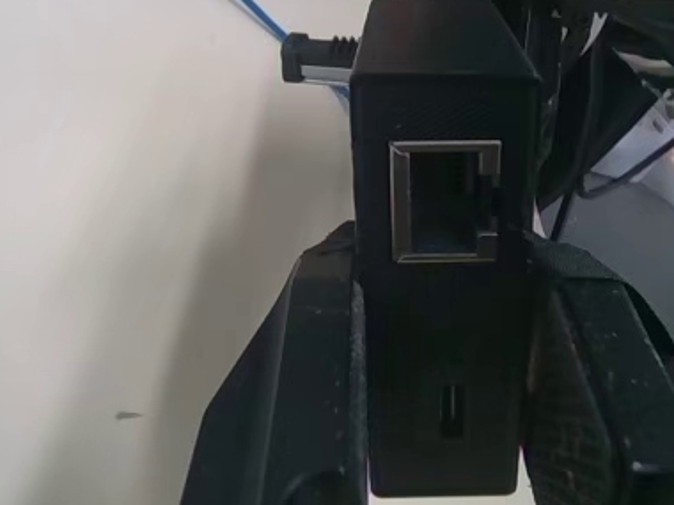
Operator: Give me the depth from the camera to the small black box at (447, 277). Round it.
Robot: 8 cm.
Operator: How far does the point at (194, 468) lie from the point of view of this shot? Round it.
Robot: 6 cm.
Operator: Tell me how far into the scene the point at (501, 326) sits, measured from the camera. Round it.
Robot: 8 cm.
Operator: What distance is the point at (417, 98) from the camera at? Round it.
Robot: 8 cm.
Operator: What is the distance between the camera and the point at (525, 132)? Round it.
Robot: 8 cm.
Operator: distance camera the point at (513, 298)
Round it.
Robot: 8 cm.
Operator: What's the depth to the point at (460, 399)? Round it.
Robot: 9 cm.
